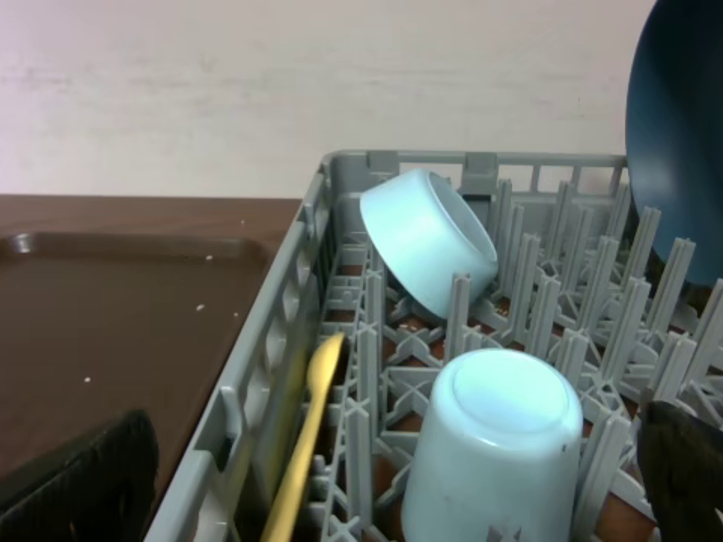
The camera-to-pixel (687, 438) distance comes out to 78 millimetres.
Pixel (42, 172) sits 634 millimetres from the camera.
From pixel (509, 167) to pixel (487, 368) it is 338 millimetres.
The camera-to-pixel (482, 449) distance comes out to 167 millimetres.
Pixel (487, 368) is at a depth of 195 millimetres.
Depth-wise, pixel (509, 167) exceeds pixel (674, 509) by 402 millimetres.
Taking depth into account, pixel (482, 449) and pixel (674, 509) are 88 millimetres apart.
